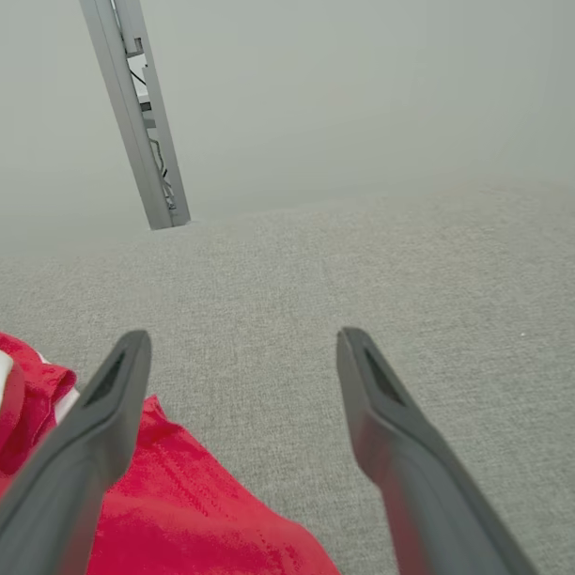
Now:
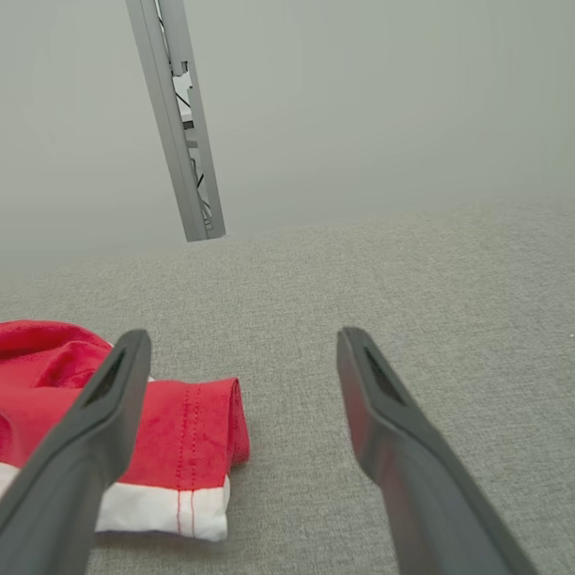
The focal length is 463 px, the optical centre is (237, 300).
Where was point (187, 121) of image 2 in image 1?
[144, 103]
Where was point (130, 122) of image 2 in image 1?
[83, 105]
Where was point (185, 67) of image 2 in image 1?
[139, 44]
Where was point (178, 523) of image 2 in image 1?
hidden
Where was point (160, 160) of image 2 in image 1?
[117, 144]
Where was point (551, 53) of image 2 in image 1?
[521, 27]
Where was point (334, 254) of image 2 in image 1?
[285, 245]
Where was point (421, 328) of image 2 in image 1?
[365, 328]
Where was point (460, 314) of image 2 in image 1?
[408, 311]
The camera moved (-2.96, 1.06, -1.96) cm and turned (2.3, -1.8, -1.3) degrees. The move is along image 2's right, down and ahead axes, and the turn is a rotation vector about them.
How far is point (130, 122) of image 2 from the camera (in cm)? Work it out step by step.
Match in image 1: (83, 105)
Lens distortion: small
Without the rotation = (83, 105) rotated by (-2.3, 1.8, 1.3) degrees = (105, 125)
Disparity in x = 105 − 130 = -25 px
Pixels from centre = 105 − 237 = -132 px
Depth = (focal length × move right − pixels from centre × move ahead) ÷ disparity = (463 × (-2.96) − (-132) × (-1.96)) ÷ (-25) = (-1370.48 − 258.72) ÷ (-25) = -1629.2 ÷ (-25) = 65.2 cm
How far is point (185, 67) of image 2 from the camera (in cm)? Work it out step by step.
Match in image 1: (139, 44)
Lens distortion: small
Without the rotation = (139, 44) rotated by (-2.3, 1.8, 1.3) degrees = (161, 67)
Disparity in x = 161 − 185 = -24 px
Pixels from centre = 161 − 237 = -76 px
Depth = (focal length × move right − pixels from centre × move ahead) ÷ disparity = (463 × (-2.96) − (-76) × (-1.96)) ÷ (-24) = (-1370.48 − 148.96) ÷ (-24) = -1519.44 ÷ (-24) = 63.3 cm
